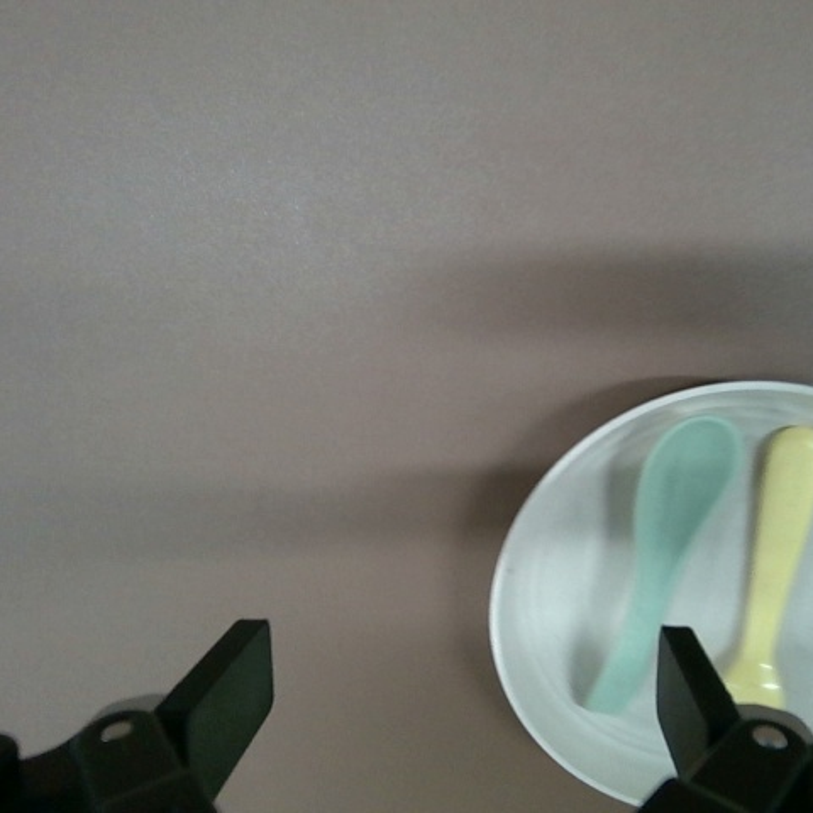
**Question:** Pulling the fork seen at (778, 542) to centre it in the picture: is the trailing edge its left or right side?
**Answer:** right

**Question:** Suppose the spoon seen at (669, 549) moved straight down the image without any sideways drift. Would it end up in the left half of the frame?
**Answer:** no

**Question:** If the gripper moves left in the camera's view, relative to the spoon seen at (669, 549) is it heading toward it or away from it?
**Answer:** away from it

